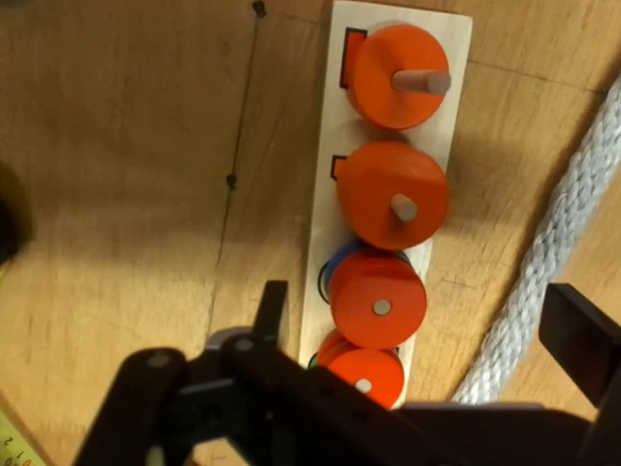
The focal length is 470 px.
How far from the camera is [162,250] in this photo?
207 millimetres

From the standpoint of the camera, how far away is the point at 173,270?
211 millimetres

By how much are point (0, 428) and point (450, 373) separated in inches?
8.40

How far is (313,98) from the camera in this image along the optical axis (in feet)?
0.621

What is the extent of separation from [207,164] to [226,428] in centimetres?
11.2

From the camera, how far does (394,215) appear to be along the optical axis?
0.541 feet

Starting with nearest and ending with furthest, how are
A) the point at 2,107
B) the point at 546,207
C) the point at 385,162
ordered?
the point at 385,162, the point at 2,107, the point at 546,207

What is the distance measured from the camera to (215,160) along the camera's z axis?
19.5 centimetres

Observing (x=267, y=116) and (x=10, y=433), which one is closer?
(x=267, y=116)

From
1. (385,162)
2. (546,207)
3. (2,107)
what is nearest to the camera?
(385,162)

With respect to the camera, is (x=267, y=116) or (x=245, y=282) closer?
(x=267, y=116)

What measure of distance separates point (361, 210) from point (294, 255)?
0.056 m

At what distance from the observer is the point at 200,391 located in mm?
111

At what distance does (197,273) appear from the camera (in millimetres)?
212

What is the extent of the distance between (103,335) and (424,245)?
0.491 feet

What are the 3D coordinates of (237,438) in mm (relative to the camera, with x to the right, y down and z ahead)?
(-18, 50, 115)

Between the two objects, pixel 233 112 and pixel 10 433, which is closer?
pixel 233 112

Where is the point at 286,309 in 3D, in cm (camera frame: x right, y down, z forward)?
(-0.8, 2.4, 15.1)

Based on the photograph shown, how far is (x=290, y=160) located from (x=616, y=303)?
175 mm

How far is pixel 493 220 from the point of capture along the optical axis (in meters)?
0.210

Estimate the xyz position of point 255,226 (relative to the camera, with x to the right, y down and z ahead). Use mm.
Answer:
(-24, -3, 206)

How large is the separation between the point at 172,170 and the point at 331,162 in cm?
6.5

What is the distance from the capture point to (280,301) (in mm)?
140
